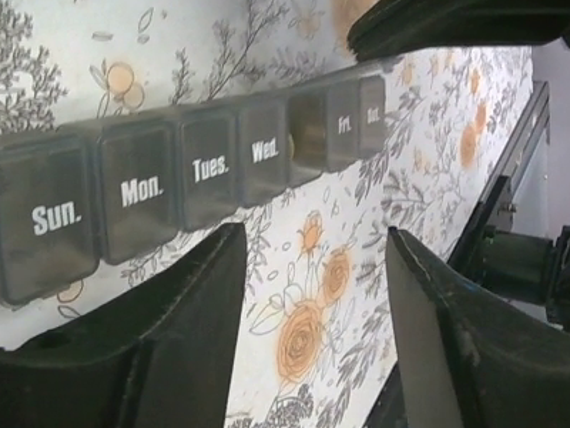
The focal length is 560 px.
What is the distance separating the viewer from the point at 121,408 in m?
0.064

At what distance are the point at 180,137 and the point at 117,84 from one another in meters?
0.029

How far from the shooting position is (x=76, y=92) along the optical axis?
0.545 ft

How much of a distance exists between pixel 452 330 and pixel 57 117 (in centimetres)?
13.0

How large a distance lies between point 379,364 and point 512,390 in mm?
329

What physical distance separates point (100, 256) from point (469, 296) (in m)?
0.101

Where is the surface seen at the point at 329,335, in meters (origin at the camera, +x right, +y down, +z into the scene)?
(0.025, 0.066, 0.311)

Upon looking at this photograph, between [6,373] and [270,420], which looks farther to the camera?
[270,420]

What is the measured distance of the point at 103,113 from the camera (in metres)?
0.175

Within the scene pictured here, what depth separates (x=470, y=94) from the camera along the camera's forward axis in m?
0.453

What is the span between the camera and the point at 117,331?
8.2 cm

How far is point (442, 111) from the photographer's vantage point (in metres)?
0.405

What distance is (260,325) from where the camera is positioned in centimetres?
25.7

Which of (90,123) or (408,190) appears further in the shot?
(408,190)

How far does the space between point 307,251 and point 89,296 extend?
0.404 feet

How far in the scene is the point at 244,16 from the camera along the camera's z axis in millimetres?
219

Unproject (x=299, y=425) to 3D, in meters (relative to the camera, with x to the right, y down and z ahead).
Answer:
(0.008, 0.109, 0.297)

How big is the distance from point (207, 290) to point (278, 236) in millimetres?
156

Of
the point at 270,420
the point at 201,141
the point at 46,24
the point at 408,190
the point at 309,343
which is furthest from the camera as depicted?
the point at 408,190

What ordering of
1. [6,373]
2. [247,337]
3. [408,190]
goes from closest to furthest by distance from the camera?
[6,373]
[247,337]
[408,190]

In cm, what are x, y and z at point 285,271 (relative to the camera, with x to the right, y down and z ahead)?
(0.1, 2.7, 26.8)

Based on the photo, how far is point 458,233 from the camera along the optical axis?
0.471 meters

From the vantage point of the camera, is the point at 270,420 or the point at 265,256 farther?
the point at 270,420
